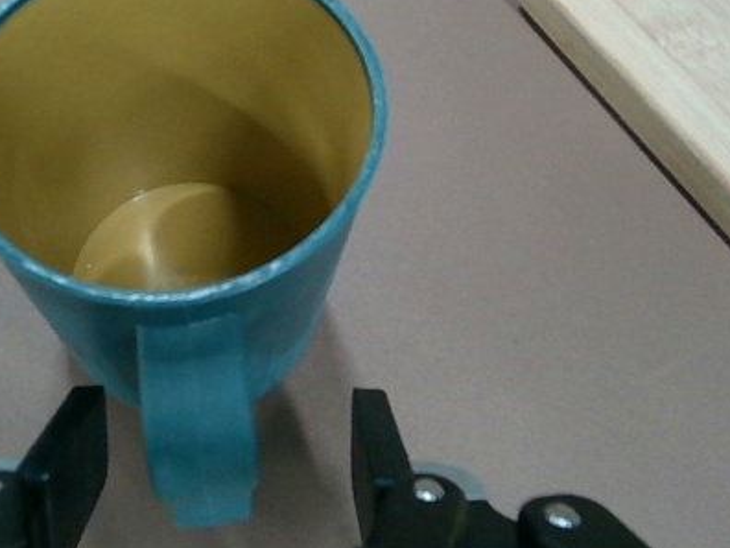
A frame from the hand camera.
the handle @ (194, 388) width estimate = 1.7 cm.
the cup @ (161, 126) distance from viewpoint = 20.2 cm.
